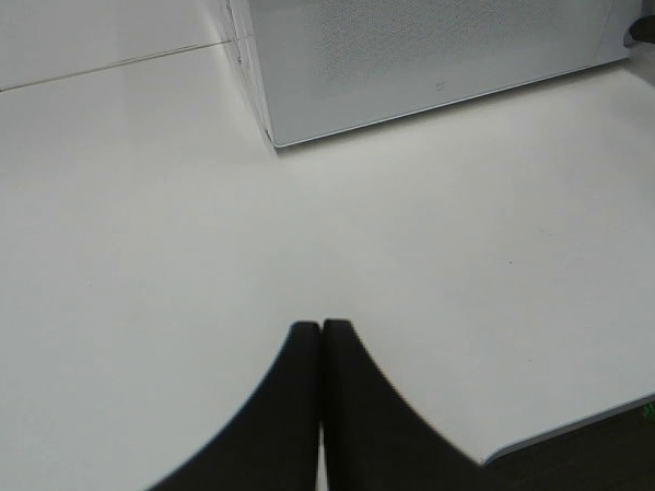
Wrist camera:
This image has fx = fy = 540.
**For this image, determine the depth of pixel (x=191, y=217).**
489 mm

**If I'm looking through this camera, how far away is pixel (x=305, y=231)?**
468 mm

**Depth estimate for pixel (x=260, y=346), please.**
398 mm

